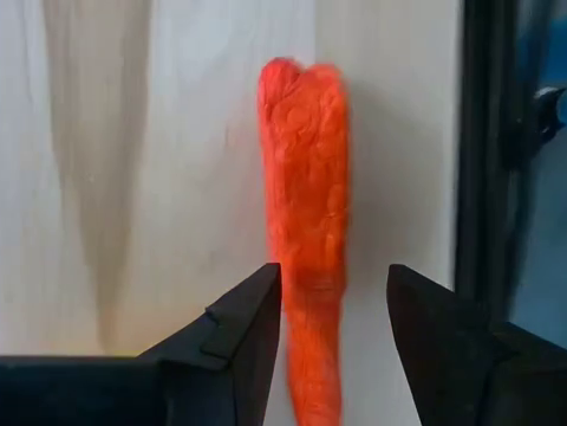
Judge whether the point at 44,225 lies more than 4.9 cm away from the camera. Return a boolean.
true

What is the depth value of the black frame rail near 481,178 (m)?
0.131 m

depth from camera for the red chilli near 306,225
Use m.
0.115 m

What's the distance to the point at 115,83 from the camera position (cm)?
12.0 cm

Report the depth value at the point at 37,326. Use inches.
4.9 in

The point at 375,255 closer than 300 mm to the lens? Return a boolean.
true

